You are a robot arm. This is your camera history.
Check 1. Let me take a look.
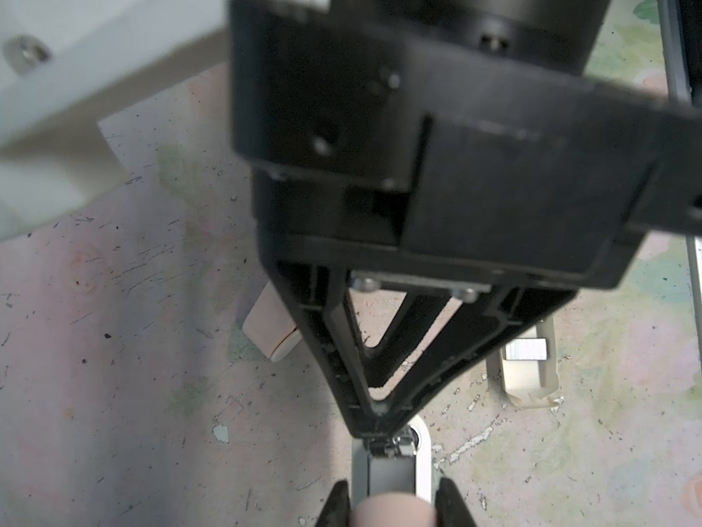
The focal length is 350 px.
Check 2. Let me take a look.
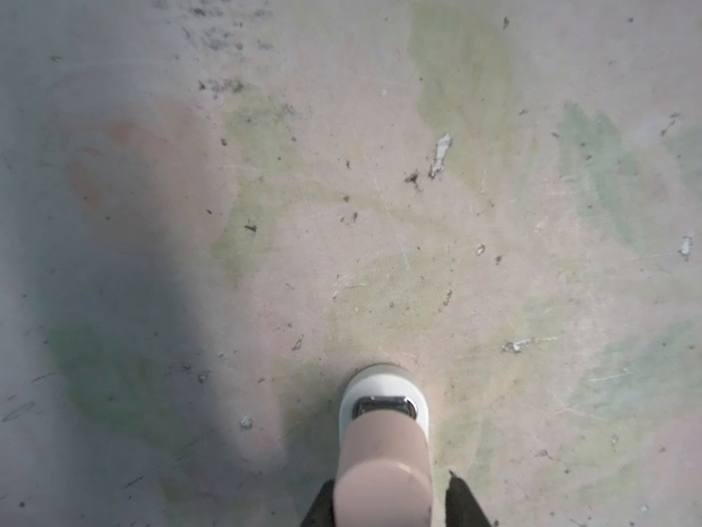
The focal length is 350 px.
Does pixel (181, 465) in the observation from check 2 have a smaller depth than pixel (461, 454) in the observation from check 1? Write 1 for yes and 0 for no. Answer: 1
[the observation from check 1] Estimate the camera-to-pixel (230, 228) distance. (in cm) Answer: about 25.1 centimeters
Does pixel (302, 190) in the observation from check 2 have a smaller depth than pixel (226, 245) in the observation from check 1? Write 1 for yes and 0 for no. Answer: 1
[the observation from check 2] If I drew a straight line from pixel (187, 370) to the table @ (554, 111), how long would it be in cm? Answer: about 13.0 centimeters
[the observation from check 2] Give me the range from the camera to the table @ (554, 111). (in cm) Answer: about 9.5 centimeters
